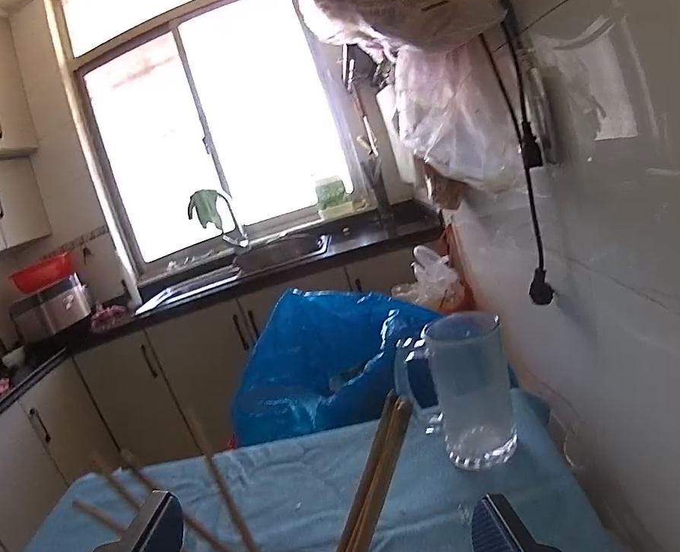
* **depth reading for the spot at pixel column 136, row 239:** 2.15 metres.
* **depth reading for the spot at pixel column 568, row 174:** 0.50 metres.
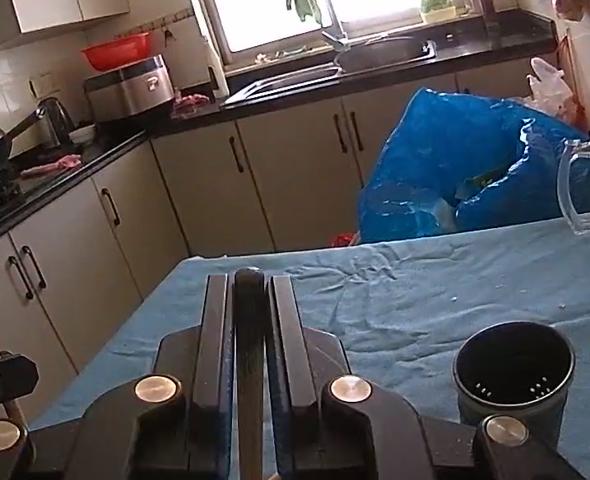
* **depth reading for the spot at pixel column 41, row 285:** 1.24 metres.
* **depth reading for the spot at pixel column 324, row 95:** 1.54 metres.
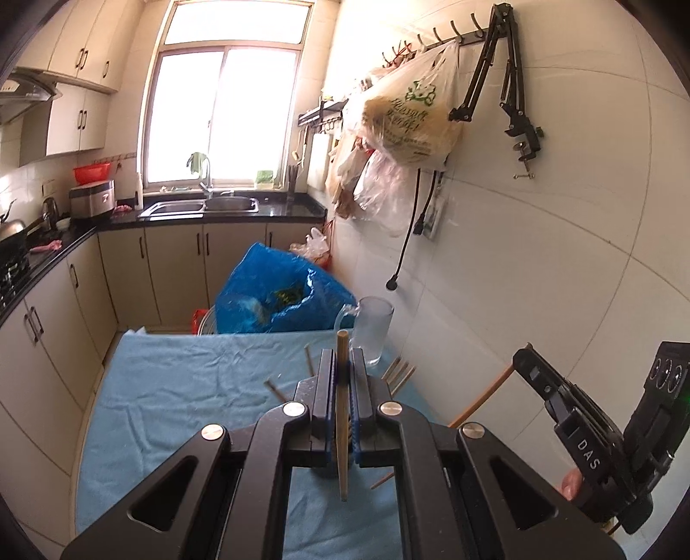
* **depth reading for the spot at pixel column 290, row 195:** 1.83 metres.
* **depth reading for the spot at pixel column 446, row 160:** 0.57 metres.
